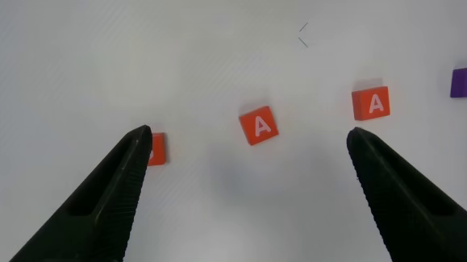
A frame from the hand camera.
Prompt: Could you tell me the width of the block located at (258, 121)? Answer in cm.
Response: 3.1 cm

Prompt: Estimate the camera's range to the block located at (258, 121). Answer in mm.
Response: 247 mm

